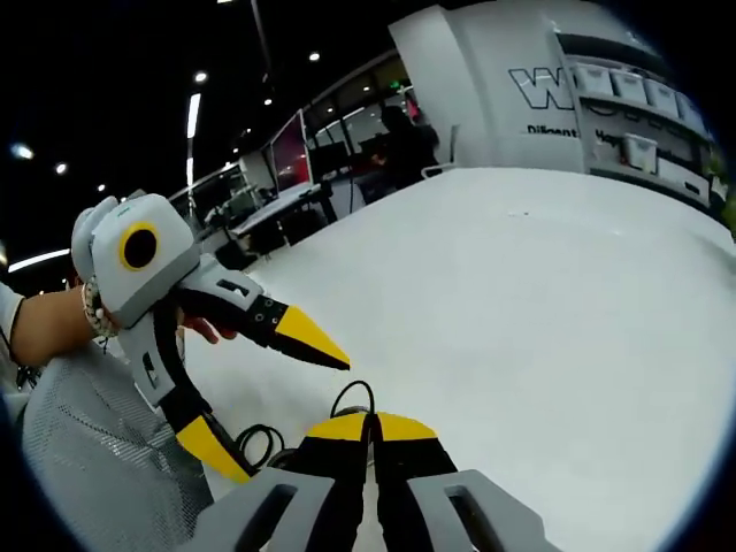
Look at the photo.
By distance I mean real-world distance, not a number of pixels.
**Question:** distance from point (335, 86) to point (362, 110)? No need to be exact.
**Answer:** ~65 cm

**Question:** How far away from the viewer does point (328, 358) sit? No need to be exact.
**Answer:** ~13 cm

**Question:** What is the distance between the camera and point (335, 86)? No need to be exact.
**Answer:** ~269 cm

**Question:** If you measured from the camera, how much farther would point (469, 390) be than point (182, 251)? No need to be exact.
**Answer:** ~4 cm

